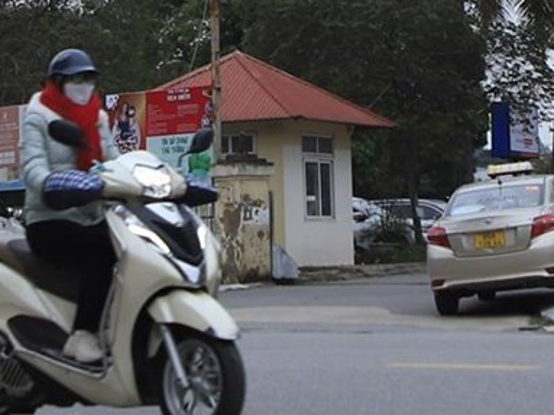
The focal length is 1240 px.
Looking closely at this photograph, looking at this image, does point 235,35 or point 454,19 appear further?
point 235,35

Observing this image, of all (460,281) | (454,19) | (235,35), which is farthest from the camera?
(235,35)

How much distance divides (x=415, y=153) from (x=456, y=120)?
138 centimetres

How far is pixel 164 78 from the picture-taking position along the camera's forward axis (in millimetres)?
41854

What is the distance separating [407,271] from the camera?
2690 cm

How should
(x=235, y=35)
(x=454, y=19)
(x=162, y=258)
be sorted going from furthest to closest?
(x=235, y=35)
(x=454, y=19)
(x=162, y=258)

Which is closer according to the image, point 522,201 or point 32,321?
point 32,321

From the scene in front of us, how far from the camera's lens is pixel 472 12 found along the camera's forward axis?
3315 cm

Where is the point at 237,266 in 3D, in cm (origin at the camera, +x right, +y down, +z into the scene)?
(-72, 109, 2275)

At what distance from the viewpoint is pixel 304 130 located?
27.7 metres

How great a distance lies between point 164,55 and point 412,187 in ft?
43.9

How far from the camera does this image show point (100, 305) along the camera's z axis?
6.60 metres

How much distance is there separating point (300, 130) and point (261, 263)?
17.2 ft

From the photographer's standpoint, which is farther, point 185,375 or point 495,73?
point 495,73

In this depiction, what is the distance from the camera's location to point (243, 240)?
22.7m

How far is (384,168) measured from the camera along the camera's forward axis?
36.2 metres

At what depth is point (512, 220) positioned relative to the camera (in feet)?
47.3

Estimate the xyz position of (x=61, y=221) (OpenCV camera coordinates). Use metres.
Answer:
(-1.15, 0.08, 6.53)

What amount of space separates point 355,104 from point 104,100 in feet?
25.1

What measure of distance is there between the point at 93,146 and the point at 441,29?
24952mm

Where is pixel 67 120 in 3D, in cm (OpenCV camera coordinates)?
(-116, -48, 678)

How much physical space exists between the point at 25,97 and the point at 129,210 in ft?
92.5

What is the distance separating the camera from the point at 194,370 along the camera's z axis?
20.9 feet
